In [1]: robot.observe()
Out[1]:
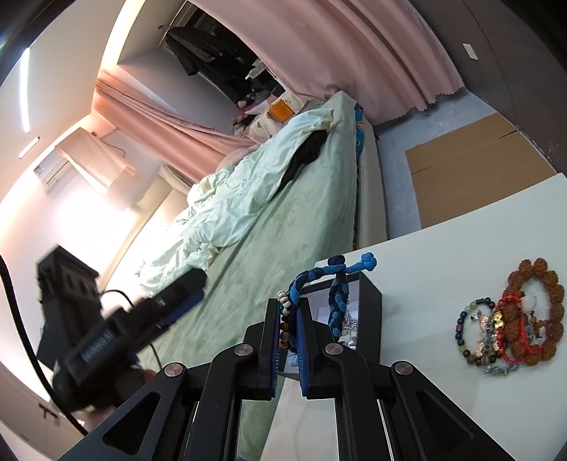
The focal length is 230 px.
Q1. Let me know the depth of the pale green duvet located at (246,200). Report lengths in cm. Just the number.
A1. 81.6

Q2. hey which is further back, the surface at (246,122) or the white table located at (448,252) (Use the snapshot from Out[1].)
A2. surface at (246,122)

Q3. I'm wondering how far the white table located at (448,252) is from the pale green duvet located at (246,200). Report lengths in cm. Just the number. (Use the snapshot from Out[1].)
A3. 69.8

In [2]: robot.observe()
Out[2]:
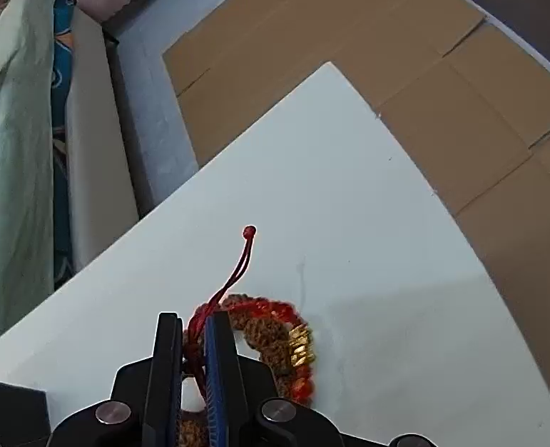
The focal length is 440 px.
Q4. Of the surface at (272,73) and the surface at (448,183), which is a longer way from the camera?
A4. surface at (272,73)

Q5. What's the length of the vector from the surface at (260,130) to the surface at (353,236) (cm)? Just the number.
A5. 9.9

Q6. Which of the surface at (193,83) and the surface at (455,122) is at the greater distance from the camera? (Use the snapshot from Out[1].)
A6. surface at (193,83)

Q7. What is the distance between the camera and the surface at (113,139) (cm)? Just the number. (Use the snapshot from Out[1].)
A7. 193.2

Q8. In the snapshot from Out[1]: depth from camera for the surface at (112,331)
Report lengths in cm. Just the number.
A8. 9.8

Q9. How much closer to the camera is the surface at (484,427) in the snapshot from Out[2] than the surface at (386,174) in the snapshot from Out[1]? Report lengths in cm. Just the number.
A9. 99.4

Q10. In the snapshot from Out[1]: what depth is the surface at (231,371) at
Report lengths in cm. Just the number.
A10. 6.1

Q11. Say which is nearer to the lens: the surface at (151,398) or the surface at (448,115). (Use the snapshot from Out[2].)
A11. surface at (151,398)

